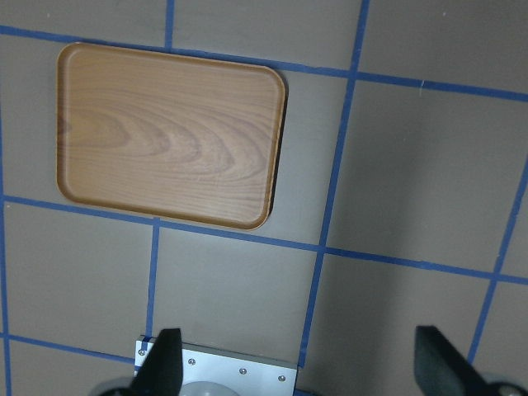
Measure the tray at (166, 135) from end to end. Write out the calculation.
Physical size ≈ 30.9 cm
Edges: (58, 121), (278, 151)
Apparent size = sqrt((278 - 58)^2 + (151 - 121)^2) = 222 px
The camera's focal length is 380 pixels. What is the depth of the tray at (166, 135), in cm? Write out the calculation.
Depth = focal length * physical size / apparent size = 380 * 30.9 / 222 = 52.9 cm
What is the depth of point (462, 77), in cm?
47.1
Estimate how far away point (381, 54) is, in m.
0.474
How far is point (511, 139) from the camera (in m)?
0.482
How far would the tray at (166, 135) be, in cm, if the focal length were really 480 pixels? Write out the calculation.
Depth = focal length * physical size / apparent size = 480 * 30.9 / 222 = 66.8 cm
